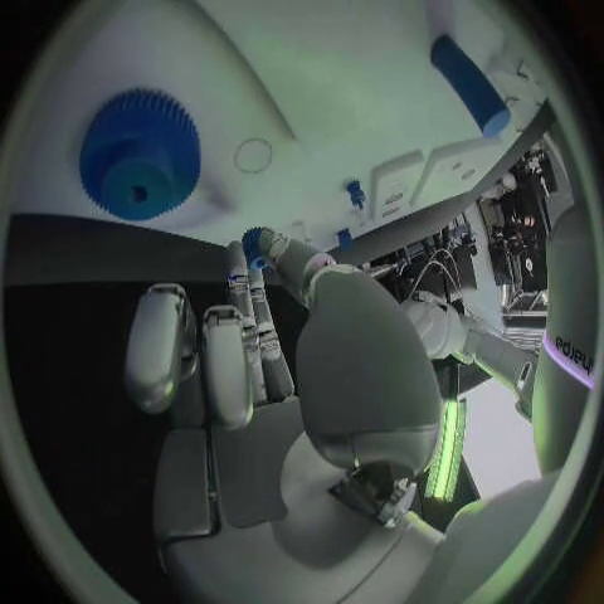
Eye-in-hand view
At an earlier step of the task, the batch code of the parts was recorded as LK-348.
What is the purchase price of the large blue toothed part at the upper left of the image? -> The price of that part cannot be determined from the photograph.
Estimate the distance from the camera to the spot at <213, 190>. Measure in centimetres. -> The camera is 10.1 centimetres from the spot at <213, 190>.
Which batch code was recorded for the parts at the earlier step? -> Batch code LK-348.
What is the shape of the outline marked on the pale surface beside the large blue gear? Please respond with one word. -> Circular
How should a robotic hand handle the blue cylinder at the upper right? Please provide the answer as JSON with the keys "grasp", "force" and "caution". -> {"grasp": "close the fingers around the middle of the cylinder", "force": "gentle but secure", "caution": "prevent it from rolling off the surface"}
